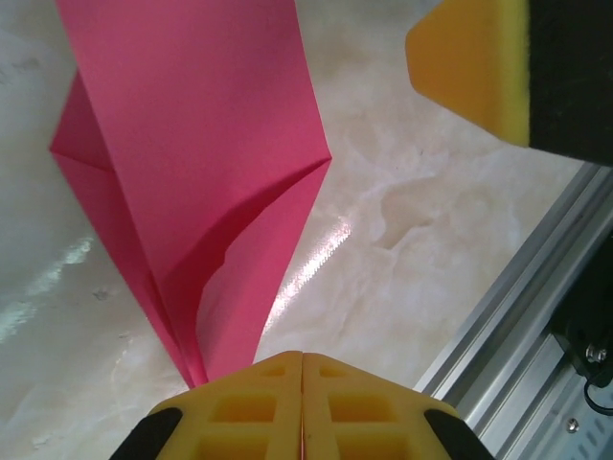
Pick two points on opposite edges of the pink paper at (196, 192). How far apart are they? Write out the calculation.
Physical size ≈ 9.2 cm
Endpoints: (75, 192), (316, 192)
Size in the image = 316 − 75 = 241 px
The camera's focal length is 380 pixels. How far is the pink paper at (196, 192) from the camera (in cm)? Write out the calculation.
Distance from the camera = focal length × physical size ÷ size in the image = 380 × 9.2 ÷ 241 = 14.5 cm
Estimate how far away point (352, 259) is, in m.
0.17
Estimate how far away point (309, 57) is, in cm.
15.8
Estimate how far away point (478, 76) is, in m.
0.07
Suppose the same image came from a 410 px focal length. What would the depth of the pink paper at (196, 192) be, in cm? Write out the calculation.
Distance from the camera = focal length × physical size ÷ size in the image = 410 × 9.2 ÷ 241 = 15.7 cm
